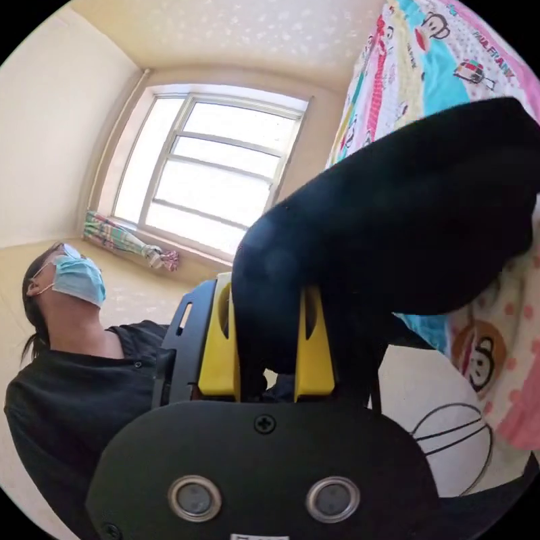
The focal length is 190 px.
| the spot at pixel <175, 178> z distance from camera | 2.22 metres |
| the spot at pixel <215, 143> camera distance | 2.10 metres |
| farther from viewpoint the spot at pixel <300, 135> vs the spot at pixel <222, 176> | the spot at pixel <222, 176> |
| the spot at pixel <147, 215> depth (from camera) | 2.32 metres |
| the spot at pixel <182, 118> z-depth | 2.03 metres |
